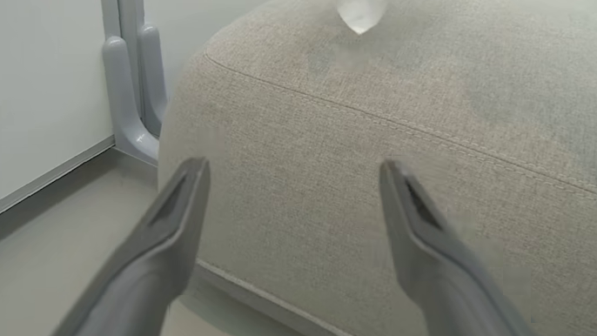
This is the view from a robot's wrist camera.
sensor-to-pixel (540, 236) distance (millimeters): 297
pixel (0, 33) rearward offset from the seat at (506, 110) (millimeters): 122
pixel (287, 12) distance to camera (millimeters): 423
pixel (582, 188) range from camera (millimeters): 293
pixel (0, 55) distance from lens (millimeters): 457
